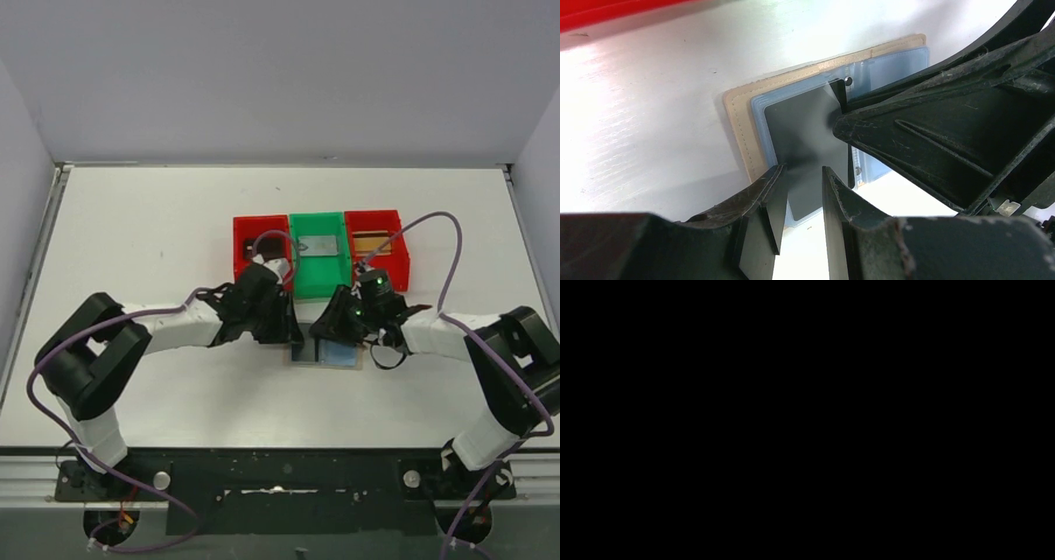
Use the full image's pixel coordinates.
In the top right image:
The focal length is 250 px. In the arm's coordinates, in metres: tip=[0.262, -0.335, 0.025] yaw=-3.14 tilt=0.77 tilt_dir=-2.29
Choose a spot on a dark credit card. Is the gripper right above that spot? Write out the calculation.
Dark credit card: pixel (805, 131)
Spot straight below the gripper: (793, 164)
Gap right in the picture ≈ 0.008 m
Gap up in the picture ≈ 0.020 m
Picture right, in the arm's axes = (cos(yaw), sin(yaw)) = (cos(-3.14), sin(-3.14)) = (-1.000, -0.002)
Picture up, in the arm's axes = (-sin(yaw), cos(yaw)) = (0.002, -1.000)
Move = gap right * picture right + gap up * picture up = 0.008 * (-1.000, -0.002) + 0.020 * (0.002, -1.000) = (-0.008, -0.020) m
New position = tip + move = (0.262, -0.335) + (-0.008, -0.020) = (0.254, -0.355) m
Length of the move = sqrt((-0.008)^2 + (-0.020)^2) = 0.022 m
Lined up (within 0.02 m)? 0.022 >= 0.02, so no
